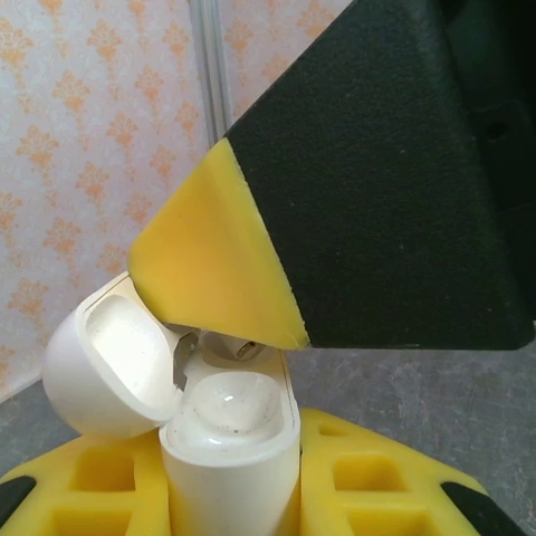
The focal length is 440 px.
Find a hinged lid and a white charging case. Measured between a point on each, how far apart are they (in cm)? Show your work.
Hinged lid: pixel (103, 374), depth: about 5.6 cm
White charging case: pixel (228, 447), depth: about 6.1 cm
Offset in the image plane: about 2.0 cm
Depth offset = 6.1 - 5.6 = 0.5 cm
Straight-line distance = sqrt(offset in the image plane^2 + depth offset^2) = sqrt(2.0^2 + 0.5^2) = 2.1 cm
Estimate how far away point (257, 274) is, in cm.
6.9
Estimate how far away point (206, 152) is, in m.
0.825
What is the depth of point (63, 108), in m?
0.596
